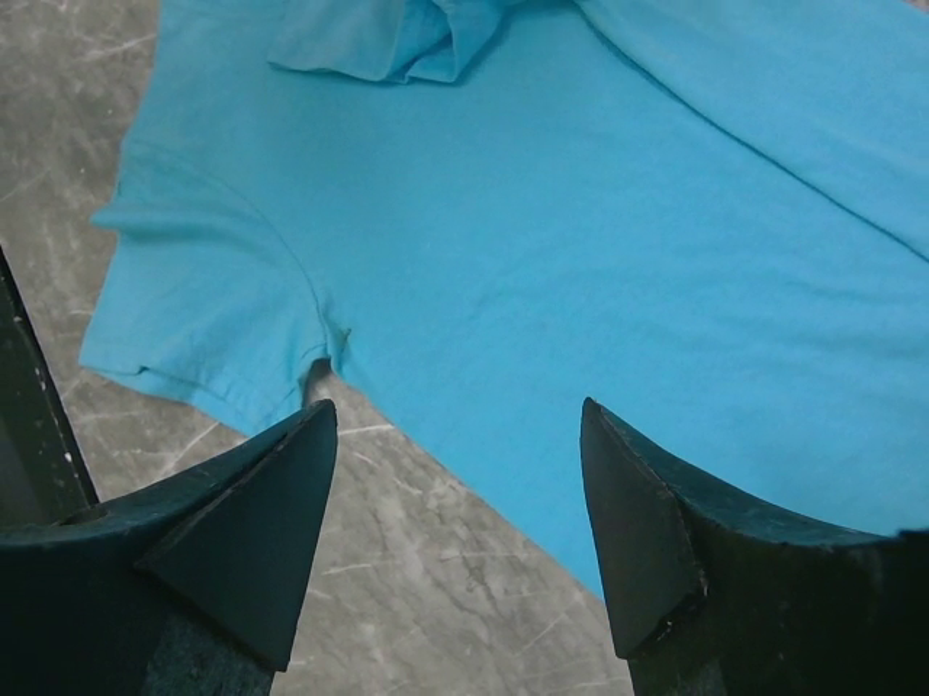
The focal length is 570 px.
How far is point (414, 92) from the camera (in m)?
0.338
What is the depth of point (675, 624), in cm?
7.7
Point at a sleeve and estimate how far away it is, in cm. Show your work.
Location: (205, 322)
Edges: (158, 397), (247, 205)
Apparent size = sqrt((247 - 158)**2 + (397 - 205)**2) = 212 px
Actual size ~ 13.1 cm
Depth = focal length * actual size / apparent size = 570 * 13.1 / 212 = 35.2 cm
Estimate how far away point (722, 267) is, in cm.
29.4
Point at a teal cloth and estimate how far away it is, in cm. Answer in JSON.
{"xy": [646, 206], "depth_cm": 30.4}
